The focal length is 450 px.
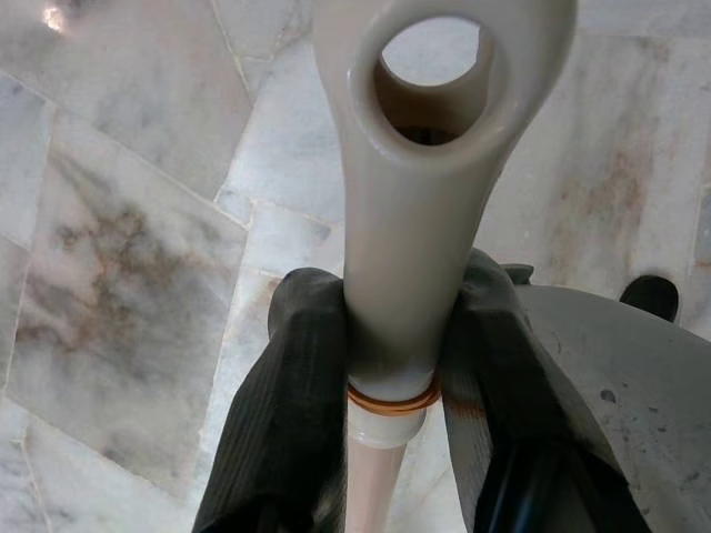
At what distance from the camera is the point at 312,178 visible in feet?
2.152

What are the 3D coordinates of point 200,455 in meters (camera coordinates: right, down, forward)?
(-0.249, 0.299, 0.707)

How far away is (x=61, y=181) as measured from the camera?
67.4 cm

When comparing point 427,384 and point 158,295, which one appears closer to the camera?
point 427,384

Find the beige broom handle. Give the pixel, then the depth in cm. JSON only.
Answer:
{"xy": [428, 167], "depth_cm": 5.9}

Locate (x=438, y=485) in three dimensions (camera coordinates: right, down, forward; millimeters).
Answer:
(121, 332, 677)

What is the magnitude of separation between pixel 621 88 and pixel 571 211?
6.84 inches

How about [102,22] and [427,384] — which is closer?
[427,384]

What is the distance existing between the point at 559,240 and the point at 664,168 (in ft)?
0.543

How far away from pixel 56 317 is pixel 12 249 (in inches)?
4.87

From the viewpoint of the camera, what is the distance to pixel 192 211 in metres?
0.657

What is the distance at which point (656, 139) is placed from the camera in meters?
0.596

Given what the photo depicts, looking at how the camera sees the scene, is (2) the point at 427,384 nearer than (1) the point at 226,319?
Yes

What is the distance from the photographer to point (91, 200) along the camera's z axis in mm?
672

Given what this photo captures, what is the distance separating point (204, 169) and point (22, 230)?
0.311 meters

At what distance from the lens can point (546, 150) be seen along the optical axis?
611 mm

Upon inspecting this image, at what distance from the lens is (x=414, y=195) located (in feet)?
0.201

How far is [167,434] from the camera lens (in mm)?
708
